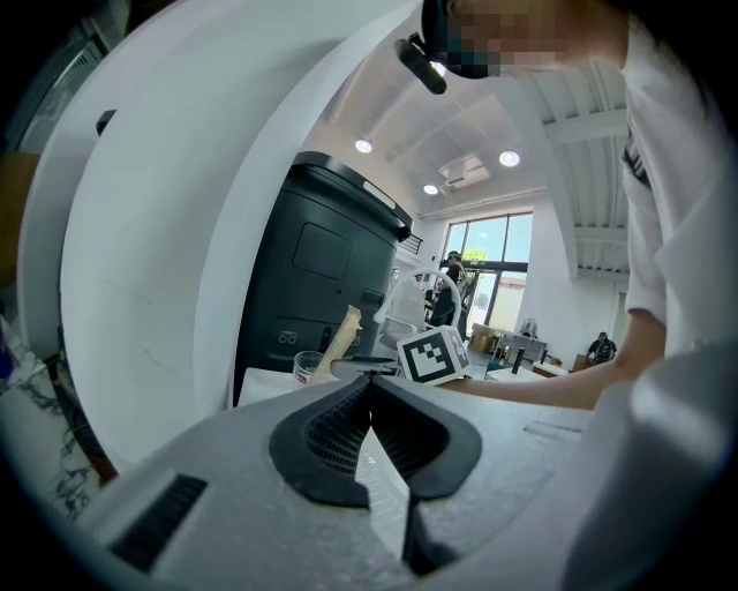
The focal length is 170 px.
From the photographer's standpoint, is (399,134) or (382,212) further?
(399,134)

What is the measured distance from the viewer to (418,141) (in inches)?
154.70

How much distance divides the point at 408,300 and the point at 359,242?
105.7 cm

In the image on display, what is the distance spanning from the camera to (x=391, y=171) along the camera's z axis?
535.3 cm

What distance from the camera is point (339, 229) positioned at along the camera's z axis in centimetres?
48.0

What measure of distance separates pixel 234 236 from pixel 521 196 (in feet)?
20.46

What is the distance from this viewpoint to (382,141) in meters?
4.29

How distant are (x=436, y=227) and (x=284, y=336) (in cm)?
716.1

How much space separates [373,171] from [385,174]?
501 mm

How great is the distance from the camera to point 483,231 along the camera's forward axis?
16.825 feet

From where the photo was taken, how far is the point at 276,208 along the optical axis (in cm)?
38.0

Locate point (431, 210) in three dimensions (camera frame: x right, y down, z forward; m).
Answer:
(2.437, -3.121, 6.207)

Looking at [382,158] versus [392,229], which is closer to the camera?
[392,229]

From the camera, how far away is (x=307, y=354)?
331 millimetres

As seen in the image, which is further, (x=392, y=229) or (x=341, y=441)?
(x=392, y=229)

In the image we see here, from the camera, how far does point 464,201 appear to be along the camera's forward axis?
16.605ft

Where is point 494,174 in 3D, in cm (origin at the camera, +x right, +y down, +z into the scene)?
(373.2, -346.9, 396.5)

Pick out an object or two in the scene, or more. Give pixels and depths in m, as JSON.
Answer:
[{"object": "cup", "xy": [309, 366], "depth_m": 0.326}]
